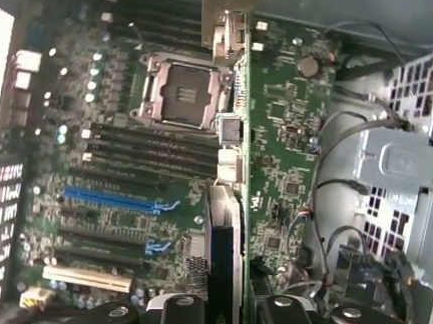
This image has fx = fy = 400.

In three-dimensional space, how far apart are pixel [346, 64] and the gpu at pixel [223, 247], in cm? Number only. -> 33.8
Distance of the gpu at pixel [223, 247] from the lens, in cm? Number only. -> 12.9
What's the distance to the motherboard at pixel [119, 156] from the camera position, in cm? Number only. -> 39.0
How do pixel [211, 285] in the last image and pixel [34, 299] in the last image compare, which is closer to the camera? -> pixel [211, 285] in the last image
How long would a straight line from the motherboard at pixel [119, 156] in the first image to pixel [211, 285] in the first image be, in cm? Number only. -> 28.5
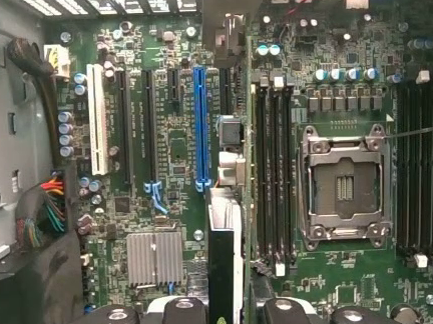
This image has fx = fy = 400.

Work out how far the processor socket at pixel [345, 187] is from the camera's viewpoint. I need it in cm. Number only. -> 32.6
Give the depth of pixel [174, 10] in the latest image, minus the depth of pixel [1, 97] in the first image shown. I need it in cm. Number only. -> -5.0
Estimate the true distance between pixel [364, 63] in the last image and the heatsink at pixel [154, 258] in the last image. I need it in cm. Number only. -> 23.3
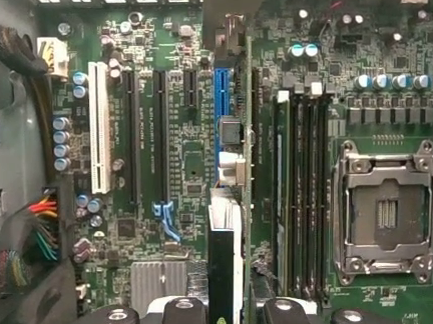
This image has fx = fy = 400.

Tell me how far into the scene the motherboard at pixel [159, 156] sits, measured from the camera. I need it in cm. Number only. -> 27.0
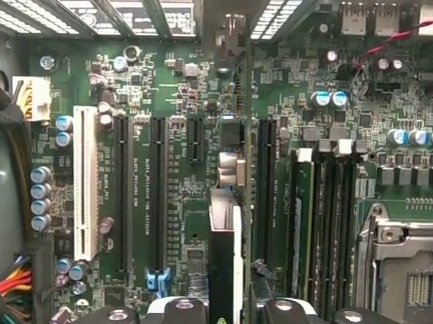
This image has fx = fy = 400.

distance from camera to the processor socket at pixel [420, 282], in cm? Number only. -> 23.9
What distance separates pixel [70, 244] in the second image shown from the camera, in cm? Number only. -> 28.4
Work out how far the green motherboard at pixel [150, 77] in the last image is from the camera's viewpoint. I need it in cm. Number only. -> 22.4
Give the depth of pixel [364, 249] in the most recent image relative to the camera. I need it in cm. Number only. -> 23.4
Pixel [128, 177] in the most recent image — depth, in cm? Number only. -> 22.7
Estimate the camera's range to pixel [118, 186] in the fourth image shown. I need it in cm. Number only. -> 22.7
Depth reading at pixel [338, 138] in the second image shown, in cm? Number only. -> 32.1
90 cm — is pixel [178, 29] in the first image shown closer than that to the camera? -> Yes.
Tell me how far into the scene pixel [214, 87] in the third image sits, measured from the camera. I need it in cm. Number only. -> 26.7
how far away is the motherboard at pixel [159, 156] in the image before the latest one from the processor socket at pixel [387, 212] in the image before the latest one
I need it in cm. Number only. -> 16.3
